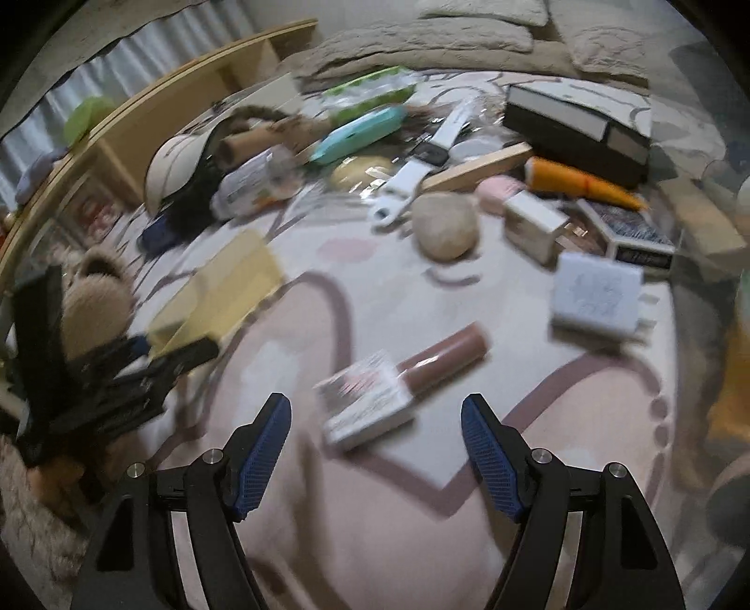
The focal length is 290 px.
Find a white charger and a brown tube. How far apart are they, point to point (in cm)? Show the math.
White charger: at (597, 297), depth ≈ 10.6 cm
Brown tube: at (425, 369), depth ≈ 12.9 cm
Gap in the image plane ≈ 8.8 cm
Depth gap = 12.9 - 10.6 = 2.3 cm
Total distance = sqrt(gap in the image plane^2 + depth gap^2) = sqrt(8.8^2 + 2.3^2) = 9.1 cm
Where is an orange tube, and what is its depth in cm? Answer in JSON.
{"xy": [545, 176], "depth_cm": 15.2}
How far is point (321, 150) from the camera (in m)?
0.251
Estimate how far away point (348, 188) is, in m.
0.238
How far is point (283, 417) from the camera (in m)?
0.107
